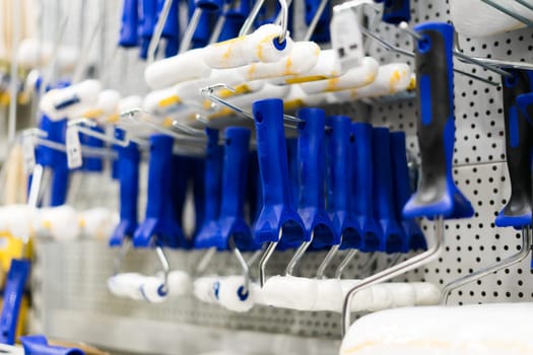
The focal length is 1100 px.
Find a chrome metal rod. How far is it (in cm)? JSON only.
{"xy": [394, 273], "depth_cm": 80.5}
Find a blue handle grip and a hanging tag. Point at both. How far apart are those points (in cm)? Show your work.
Blue handle grip: at (436, 126), depth ≈ 79.5 cm
Hanging tag: at (346, 39), depth ≈ 79.1 cm
Offset across the image ≈ 9.0 cm
Depth offset = 79.5 - 79.1 = 0.4 cm
Total distance = √(offset across the image² + depth offset²) = √(9.0² + 0.4²) = 9.0 cm
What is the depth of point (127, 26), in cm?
117.4
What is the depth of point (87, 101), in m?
1.136
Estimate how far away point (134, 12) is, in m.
1.175
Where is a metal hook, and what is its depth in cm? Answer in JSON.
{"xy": [412, 56], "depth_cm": 95.3}
